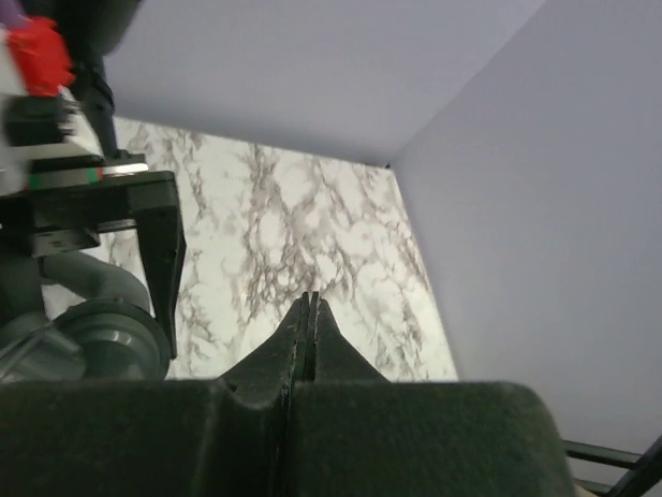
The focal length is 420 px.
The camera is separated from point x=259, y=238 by seventy-four centimetres.
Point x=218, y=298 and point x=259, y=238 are fourteen centimetres apart.
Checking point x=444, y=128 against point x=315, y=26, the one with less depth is point x=315, y=26.
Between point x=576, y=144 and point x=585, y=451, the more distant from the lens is point x=576, y=144.
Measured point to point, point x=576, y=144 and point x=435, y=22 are thirty-one centimetres apart.
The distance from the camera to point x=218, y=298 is sixty-six centimetres.
